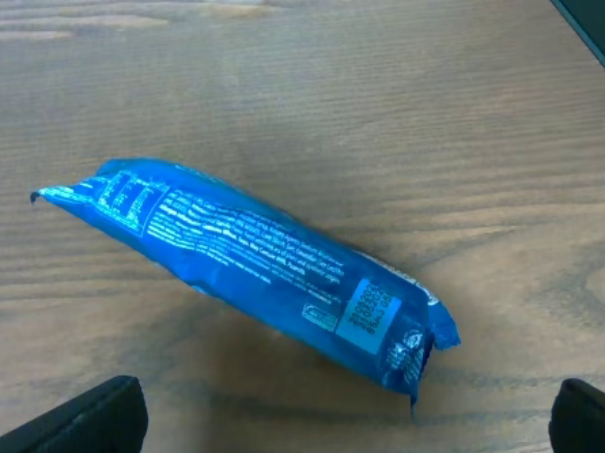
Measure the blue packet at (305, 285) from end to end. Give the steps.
Actual size ~ 15.4 cm
Endpoints: (97, 175), (429, 350)
Apparent size = sqrt((429 - 97)**2 + (350 - 175)**2) = 375 px
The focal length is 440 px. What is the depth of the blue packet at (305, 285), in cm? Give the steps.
Distance from the camera = focal length * actual size / apparent size = 440 * 15.4 / 375 = 18.1 cm
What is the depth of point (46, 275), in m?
0.210
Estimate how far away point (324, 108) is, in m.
0.252
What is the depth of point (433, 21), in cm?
28.2
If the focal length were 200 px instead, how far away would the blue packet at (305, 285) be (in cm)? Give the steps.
Distance from the camera = focal length * actual size / apparent size = 200 * 15.4 / 375 = 8.2 cm
